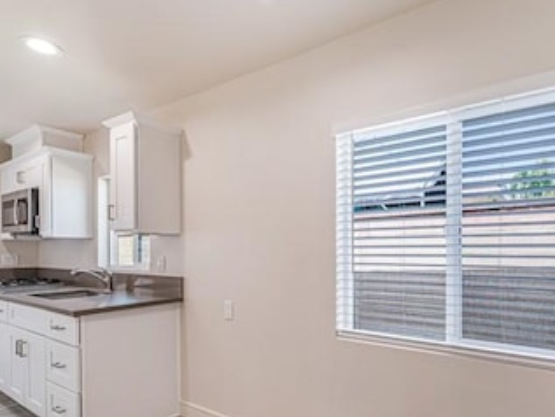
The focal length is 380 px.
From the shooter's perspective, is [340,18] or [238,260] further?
[238,260]

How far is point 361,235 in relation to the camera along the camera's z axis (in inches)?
75.8

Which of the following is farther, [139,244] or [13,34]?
[139,244]

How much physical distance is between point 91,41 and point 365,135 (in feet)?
5.15

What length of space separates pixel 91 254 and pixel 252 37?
2.75m

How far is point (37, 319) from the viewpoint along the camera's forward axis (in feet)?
9.45

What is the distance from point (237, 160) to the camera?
260 centimetres

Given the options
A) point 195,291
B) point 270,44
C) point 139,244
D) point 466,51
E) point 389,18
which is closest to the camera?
point 466,51

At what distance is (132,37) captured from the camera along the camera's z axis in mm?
2319

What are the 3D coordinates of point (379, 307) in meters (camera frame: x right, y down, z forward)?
(0.54, 0.52, 1.81)

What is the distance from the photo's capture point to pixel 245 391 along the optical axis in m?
2.38

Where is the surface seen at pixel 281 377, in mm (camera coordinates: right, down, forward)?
(52, 1026, 2186)

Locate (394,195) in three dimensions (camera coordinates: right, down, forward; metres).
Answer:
(0.61, -0.06, 1.80)

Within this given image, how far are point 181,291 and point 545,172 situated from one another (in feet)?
8.20

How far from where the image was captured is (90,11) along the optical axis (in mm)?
2111

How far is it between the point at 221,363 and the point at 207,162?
1394 millimetres

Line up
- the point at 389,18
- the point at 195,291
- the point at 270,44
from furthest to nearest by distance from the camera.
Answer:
the point at 195,291 → the point at 270,44 → the point at 389,18

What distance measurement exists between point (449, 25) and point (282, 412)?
223 cm

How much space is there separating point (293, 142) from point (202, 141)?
880 millimetres

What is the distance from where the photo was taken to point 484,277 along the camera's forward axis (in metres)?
1.45

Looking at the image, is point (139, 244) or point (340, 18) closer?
point (340, 18)

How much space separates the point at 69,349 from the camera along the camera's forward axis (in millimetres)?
2526

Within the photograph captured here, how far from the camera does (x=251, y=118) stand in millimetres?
2543
